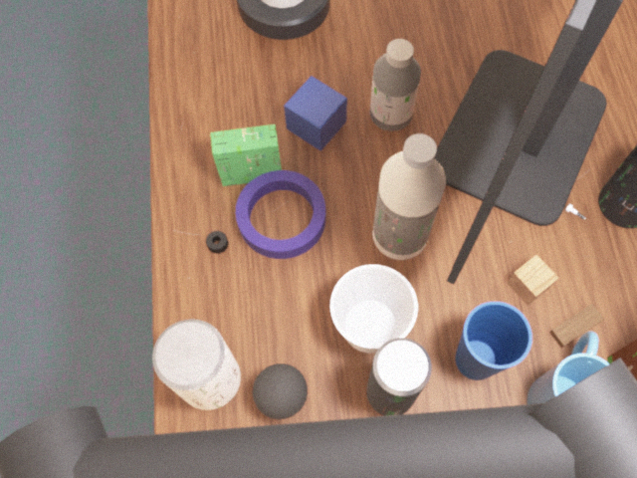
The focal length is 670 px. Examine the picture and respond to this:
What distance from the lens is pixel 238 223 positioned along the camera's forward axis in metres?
0.78

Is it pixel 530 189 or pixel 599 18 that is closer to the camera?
pixel 599 18

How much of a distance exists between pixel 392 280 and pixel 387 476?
1.178 feet

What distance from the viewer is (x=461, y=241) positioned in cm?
79.2

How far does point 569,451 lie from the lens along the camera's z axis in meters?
0.34

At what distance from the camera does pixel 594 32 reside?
61.6cm

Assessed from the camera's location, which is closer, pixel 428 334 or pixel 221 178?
pixel 428 334

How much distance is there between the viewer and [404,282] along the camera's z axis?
0.69 m

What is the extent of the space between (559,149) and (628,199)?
11.9 cm

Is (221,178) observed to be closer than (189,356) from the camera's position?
No

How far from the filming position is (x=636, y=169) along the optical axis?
70.4 centimetres

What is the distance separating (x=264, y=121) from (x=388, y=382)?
40.5cm

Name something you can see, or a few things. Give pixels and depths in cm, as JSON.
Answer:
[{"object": "box", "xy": [245, 153], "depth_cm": 76.3}, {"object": "block", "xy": [576, 326], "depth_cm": 73.7}, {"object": "monitor", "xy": [501, 113], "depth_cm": 84.9}]

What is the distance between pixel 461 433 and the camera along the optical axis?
0.36m

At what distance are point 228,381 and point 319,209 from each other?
228 millimetres

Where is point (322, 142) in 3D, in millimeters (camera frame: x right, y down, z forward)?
(6, -118, 830)

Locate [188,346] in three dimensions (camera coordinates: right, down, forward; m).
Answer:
(-0.119, 0.098, 0.625)

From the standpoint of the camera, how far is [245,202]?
31.12 inches
